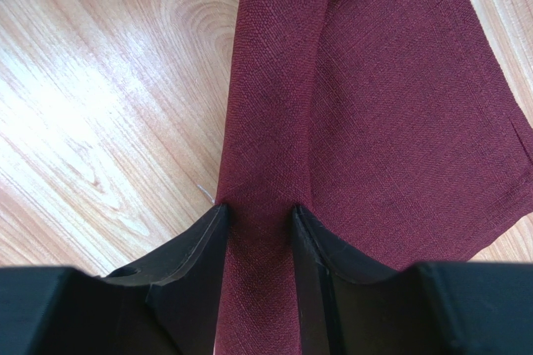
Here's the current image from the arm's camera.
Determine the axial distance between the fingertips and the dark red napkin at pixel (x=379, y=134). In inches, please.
1.5 in
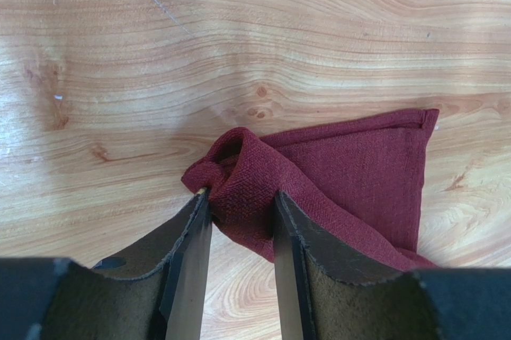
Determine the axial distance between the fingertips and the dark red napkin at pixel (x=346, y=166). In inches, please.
1.7 in
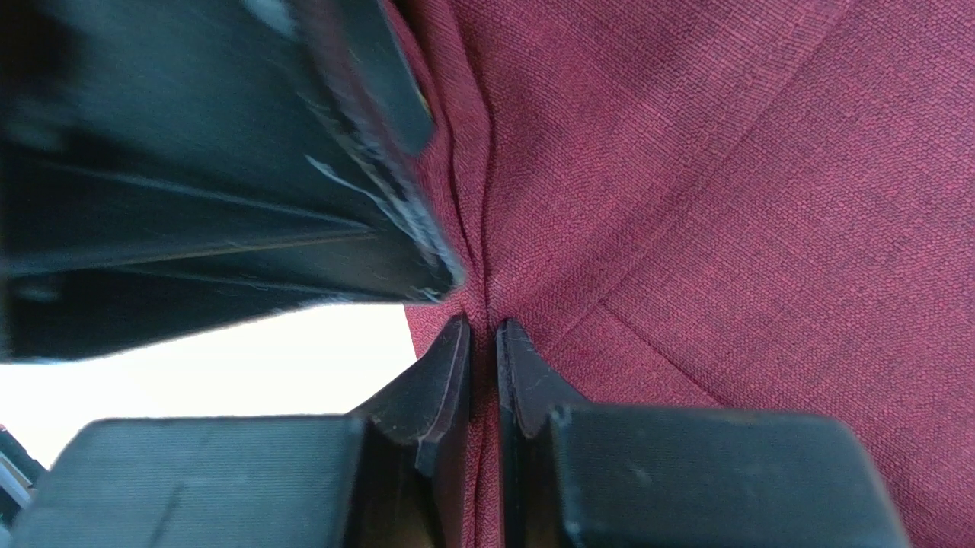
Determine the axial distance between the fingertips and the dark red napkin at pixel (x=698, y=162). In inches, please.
1.2 in
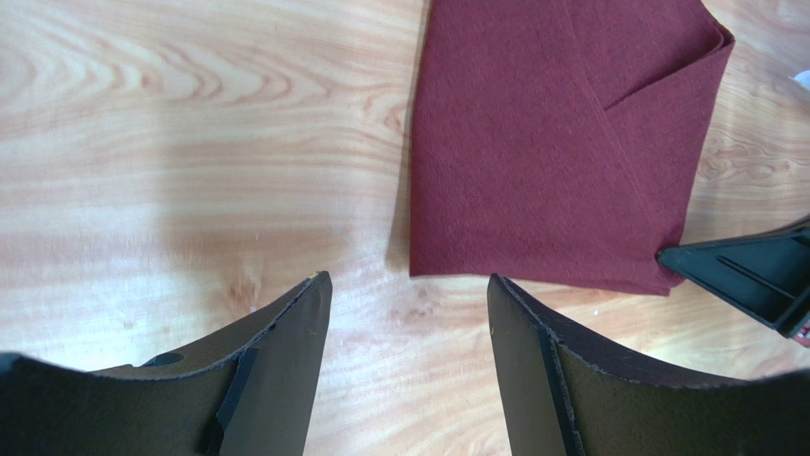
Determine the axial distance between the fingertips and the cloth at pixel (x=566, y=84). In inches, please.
6.2 in
